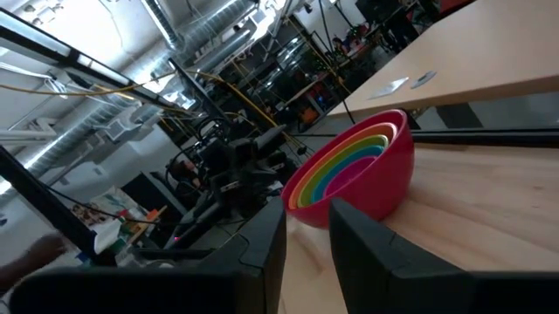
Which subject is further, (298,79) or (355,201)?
(298,79)

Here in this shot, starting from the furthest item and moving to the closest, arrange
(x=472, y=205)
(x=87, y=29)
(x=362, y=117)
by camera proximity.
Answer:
(x=87, y=29), (x=362, y=117), (x=472, y=205)

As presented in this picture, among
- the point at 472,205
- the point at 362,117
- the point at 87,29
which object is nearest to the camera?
the point at 472,205

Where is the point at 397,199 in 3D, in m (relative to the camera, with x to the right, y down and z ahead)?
(0.169, 0.060, 0.413)

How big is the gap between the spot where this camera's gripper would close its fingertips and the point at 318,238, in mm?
452

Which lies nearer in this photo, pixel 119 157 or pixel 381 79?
pixel 381 79

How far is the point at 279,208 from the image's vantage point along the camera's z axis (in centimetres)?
9.2

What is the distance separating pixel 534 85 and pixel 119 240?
33.37 inches

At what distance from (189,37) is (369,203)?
460.8cm

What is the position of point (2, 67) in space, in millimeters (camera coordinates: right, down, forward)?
(-2837, -921, 2863)

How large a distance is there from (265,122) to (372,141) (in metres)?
1.132

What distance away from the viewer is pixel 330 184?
0.542 m

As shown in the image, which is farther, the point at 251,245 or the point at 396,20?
the point at 396,20

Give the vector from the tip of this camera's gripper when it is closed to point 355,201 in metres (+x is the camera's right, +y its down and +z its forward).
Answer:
(0.087, 0.038, 0.268)

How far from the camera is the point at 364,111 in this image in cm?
98.6

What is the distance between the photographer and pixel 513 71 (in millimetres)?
469

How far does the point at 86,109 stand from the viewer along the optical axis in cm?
431.3

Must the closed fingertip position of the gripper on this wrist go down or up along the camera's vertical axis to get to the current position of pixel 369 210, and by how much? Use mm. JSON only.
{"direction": "down", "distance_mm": 54}

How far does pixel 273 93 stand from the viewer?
18.243 ft

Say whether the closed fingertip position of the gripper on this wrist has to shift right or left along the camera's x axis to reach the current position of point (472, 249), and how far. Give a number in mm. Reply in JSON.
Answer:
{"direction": "right", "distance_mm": 187}

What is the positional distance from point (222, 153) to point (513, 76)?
0.565m

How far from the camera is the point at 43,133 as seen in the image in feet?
13.166

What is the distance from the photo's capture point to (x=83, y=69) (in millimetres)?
2322

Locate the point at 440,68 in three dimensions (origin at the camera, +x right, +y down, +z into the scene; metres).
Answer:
(0.427, -0.242, 0.757)

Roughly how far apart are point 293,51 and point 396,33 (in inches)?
78.45

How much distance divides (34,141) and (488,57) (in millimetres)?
5253

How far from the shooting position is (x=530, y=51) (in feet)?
1.581
